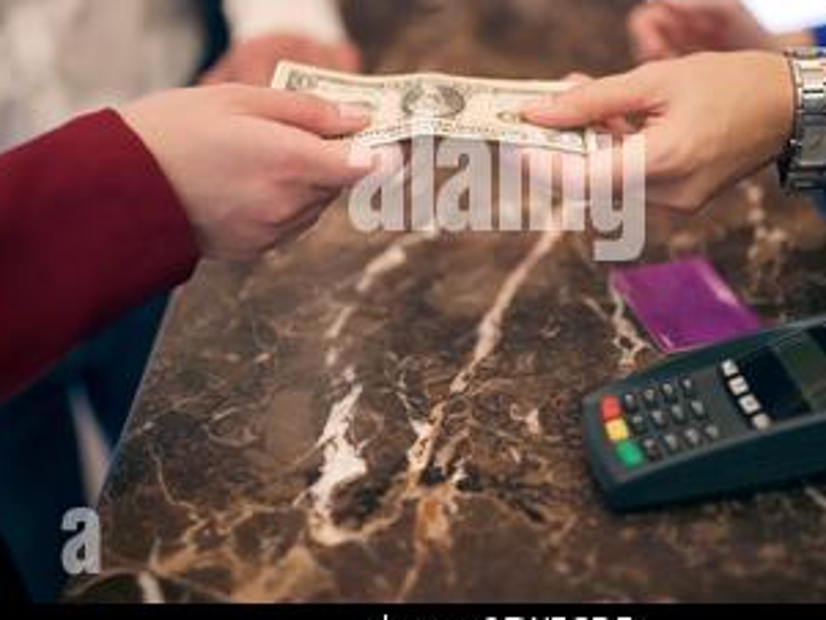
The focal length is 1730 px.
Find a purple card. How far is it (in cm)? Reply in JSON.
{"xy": [684, 305], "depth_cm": 94.4}
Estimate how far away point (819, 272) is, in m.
0.968
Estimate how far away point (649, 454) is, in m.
0.803
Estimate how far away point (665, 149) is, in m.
0.895
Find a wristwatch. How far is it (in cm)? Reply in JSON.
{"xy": [813, 122], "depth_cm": 91.0}
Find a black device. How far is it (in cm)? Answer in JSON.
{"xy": [745, 418], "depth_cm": 80.6}
